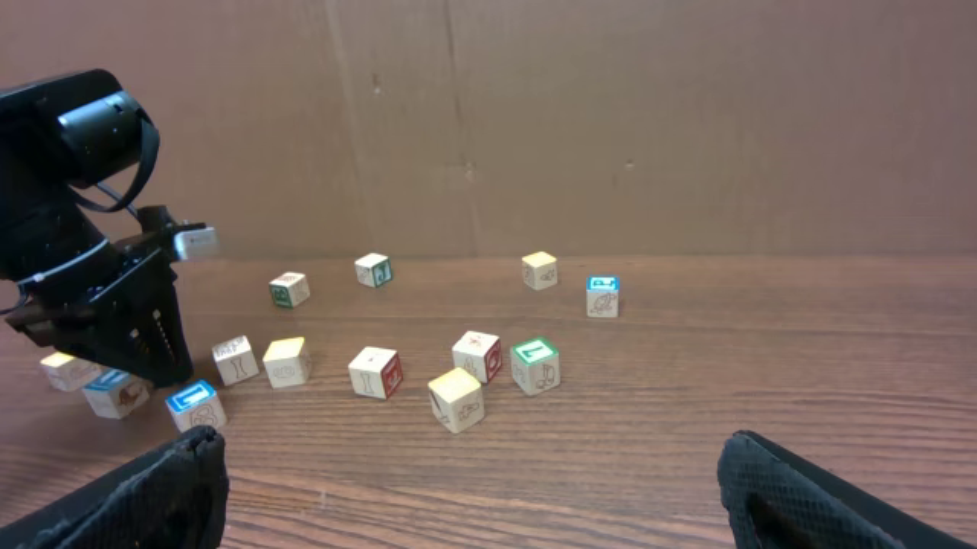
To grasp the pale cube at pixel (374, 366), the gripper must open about 5 cm.
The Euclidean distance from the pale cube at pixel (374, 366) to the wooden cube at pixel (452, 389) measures 8 cm.
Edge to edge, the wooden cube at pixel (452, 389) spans 4 cm.
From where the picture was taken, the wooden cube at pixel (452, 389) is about 36 cm away.
